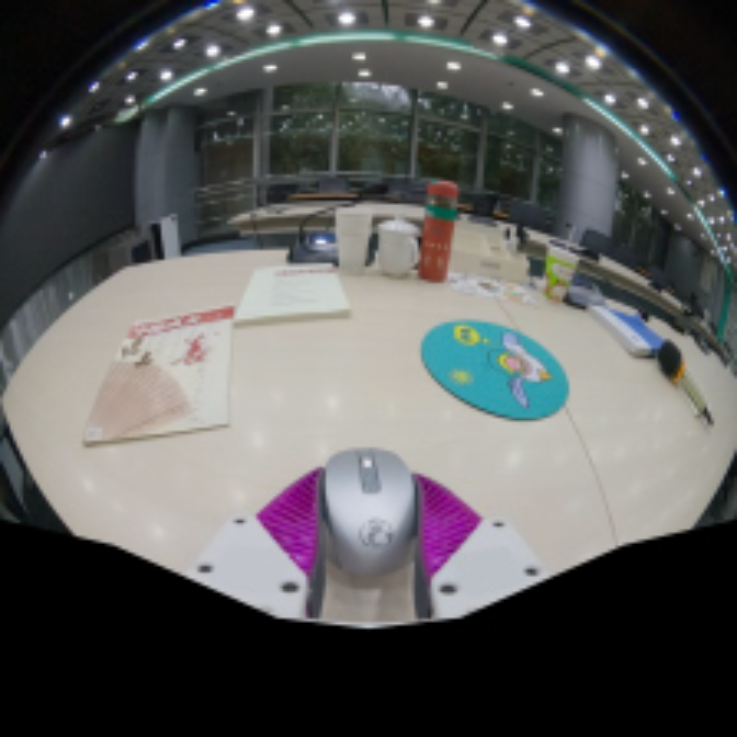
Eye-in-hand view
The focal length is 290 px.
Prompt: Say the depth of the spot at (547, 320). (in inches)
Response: Roughly 19.6 in.

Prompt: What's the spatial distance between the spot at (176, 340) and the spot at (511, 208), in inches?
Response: My estimate is 148.1 in.

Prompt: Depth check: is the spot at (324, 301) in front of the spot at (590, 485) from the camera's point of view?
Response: no

